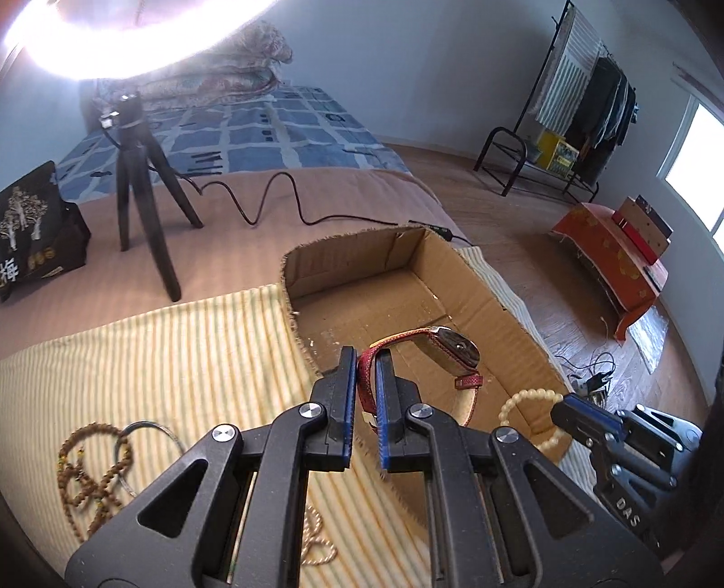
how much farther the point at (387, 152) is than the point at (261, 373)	16.2in.
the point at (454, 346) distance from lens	4.8in.
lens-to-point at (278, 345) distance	9.0in.
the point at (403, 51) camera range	44.7in.
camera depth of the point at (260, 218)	13.4in.
